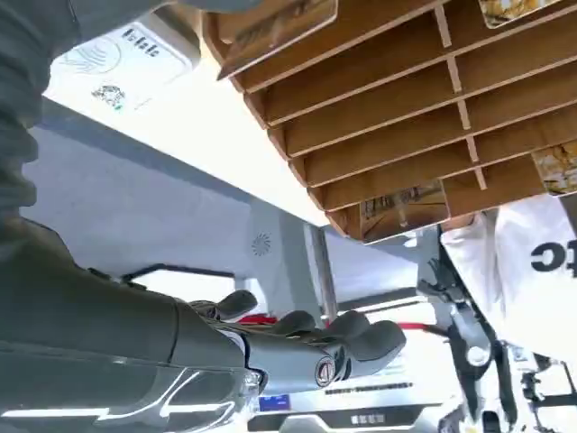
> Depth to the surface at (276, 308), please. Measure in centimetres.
150.5
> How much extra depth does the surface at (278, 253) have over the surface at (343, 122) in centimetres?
132.3
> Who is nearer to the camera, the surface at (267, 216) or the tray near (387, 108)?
tray near (387, 108)
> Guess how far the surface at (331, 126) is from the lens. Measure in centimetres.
22.7
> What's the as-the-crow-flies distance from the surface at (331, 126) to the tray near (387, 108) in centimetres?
3.3
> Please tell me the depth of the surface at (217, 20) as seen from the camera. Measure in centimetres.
18.9
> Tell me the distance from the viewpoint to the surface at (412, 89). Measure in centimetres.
20.9
